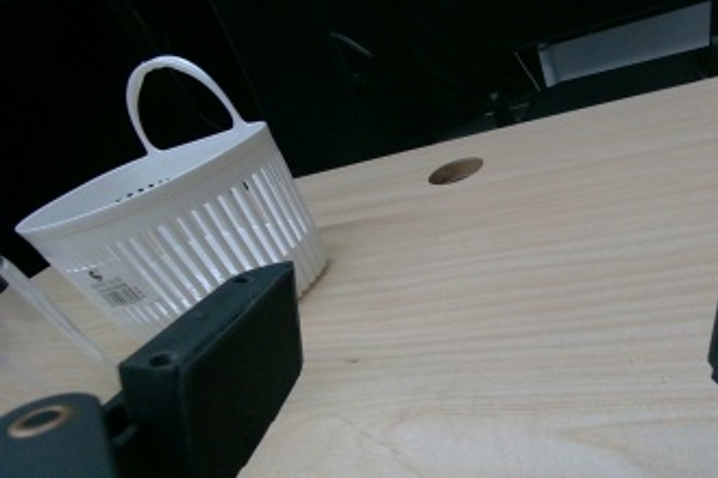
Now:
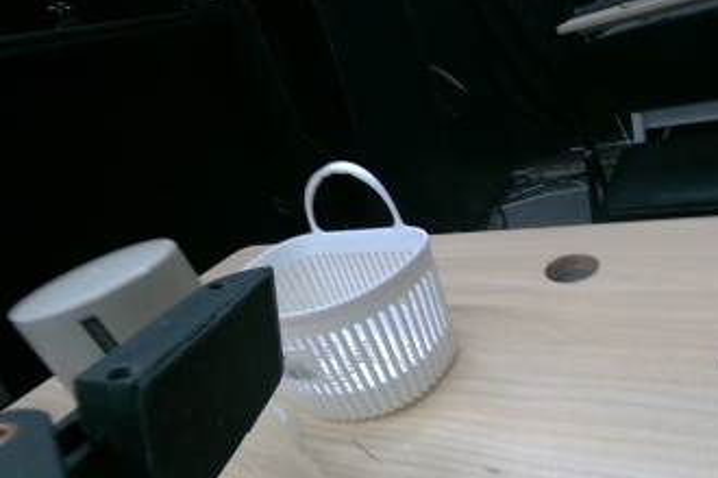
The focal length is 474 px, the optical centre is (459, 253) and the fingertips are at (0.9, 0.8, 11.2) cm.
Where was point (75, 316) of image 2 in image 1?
out of view
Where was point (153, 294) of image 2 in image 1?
out of view
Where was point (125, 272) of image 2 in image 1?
out of view
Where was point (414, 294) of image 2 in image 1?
[253, 187]
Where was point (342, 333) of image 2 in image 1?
[163, 236]
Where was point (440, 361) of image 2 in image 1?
[303, 270]
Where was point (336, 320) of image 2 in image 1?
[148, 216]
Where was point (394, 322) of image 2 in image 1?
[230, 220]
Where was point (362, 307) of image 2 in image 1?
[178, 197]
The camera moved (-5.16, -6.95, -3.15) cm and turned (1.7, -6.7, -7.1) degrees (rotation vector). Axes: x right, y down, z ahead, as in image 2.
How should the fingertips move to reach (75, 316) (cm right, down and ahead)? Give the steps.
In image 1: out of view, so can't triangulate
Depth by eye: about 15.6 cm
Right of the camera: about -12.8 cm
Down from the camera: about 2.1 cm
Offset = (right, down, depth) - fingertips = (-12.8, 2.1, 15.6) - (0.9, 0.8, 11.2) = (-13.7, 1.3, 4.4) cm
Between the fingers? no
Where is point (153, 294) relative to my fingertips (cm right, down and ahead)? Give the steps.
In image 1: out of view, so can't triangulate
Depth by eye: about 16.9 cm
Right of the camera = (x - centre x) * depth / focal length = (153 - 459) * 16.9 / 474 = -10.9 cm
Down from the camera = (y - centre y) * depth / focal length = (294 - 253) * 16.9 / 474 = 1.5 cm
Offset = (right, down, depth) - fingertips = (-10.9, 1.5, 16.9) - (0.9, 0.8, 11.2) = (-11.8, 0.7, 5.7) cm
Between the fingers? no
